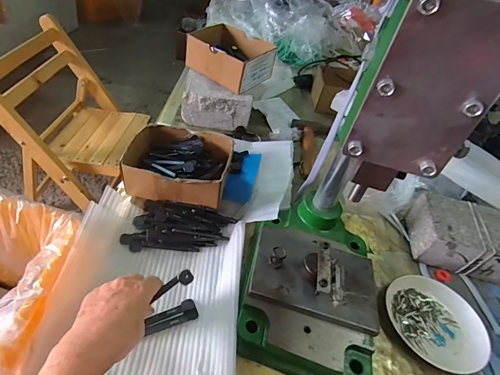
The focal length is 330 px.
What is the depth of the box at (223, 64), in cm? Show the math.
Edge pixels: (186, 39), (271, 76)
Real span ~ 19.9 cm
Span in the image = sqrt((271 - 186)**2 + (76 - 39)**2) = 93 px
Depth = focal length * real span / span in the image = 330 * 19.9 / 93 = 70.6 cm
